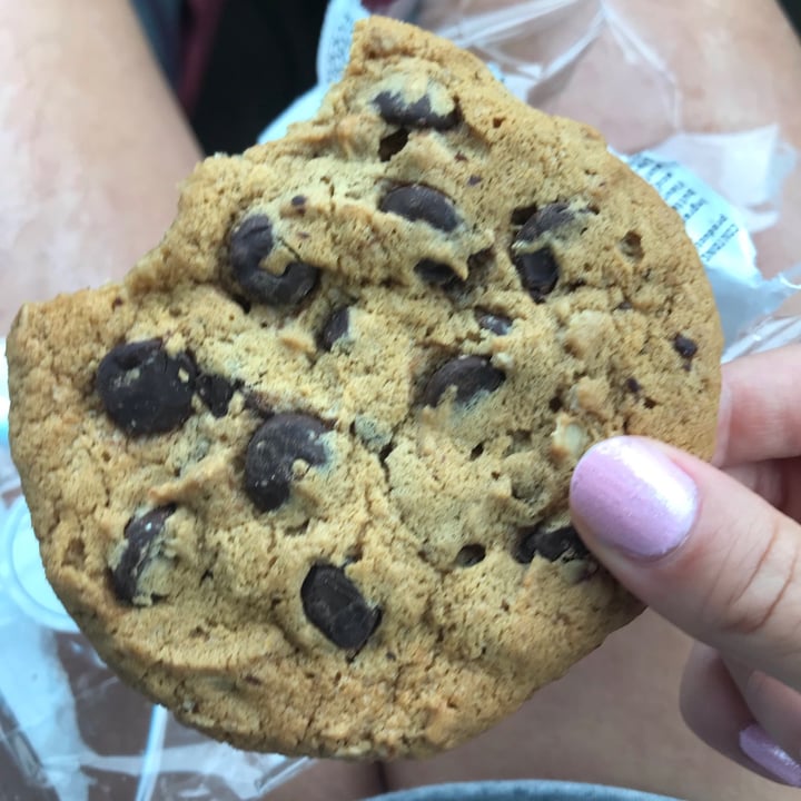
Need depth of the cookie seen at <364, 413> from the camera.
approximately 14.7 centimetres

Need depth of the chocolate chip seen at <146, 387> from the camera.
approximately 14.5 centimetres

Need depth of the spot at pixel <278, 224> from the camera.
approximately 14.7 centimetres

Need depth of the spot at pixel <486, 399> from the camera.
approximately 14.8 centimetres

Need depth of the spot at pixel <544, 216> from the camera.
approximately 15.0 centimetres

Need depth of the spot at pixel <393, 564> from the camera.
approximately 14.5 centimetres

